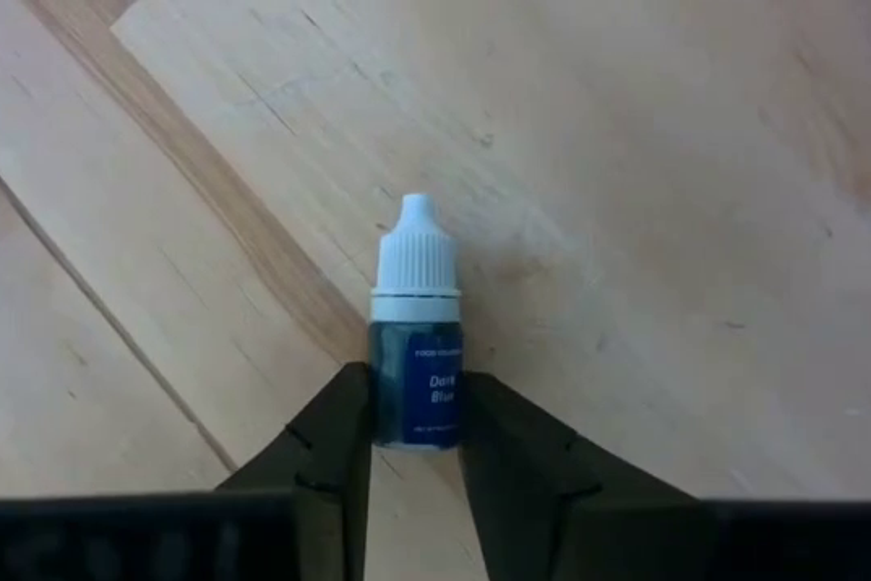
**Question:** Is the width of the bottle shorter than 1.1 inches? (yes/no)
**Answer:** Yes.

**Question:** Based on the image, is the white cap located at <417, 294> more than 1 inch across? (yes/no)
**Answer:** No.

